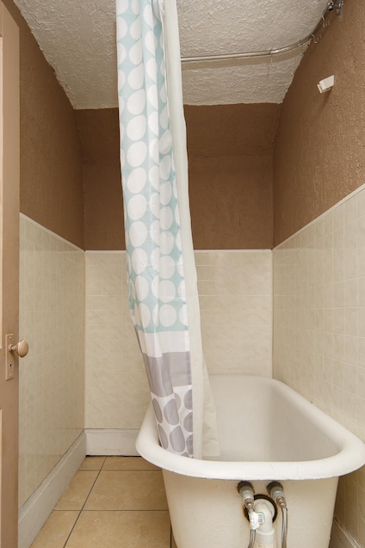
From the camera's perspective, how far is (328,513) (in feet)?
2.98

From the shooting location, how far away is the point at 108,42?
172 cm

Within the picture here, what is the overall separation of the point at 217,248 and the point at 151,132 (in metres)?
1.37

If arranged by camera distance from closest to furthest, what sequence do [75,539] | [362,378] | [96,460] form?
[362,378] → [75,539] → [96,460]

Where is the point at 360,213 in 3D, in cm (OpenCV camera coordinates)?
(59, -19, 114)

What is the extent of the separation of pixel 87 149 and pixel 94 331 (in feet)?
3.90

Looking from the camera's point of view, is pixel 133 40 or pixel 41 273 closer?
pixel 133 40

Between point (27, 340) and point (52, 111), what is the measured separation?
1165mm

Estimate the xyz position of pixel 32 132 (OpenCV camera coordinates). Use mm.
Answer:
(-647, -599, 1667)

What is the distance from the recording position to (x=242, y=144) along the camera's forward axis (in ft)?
7.80

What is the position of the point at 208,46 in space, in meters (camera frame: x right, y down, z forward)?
(0.13, -1.02, 1.72)

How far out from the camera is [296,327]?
1777mm

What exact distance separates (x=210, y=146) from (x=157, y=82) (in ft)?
4.33

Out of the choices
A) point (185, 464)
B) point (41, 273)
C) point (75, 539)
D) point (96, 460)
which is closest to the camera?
point (185, 464)

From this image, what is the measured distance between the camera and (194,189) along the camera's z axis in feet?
7.99

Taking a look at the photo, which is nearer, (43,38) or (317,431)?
(317,431)

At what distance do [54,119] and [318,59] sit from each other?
1293 mm

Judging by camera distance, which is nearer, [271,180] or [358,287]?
[358,287]

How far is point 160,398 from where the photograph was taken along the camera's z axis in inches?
42.7

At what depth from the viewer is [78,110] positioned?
7.49ft

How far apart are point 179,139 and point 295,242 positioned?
0.97 metres

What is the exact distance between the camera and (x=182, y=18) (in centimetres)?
156

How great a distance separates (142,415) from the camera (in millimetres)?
2262
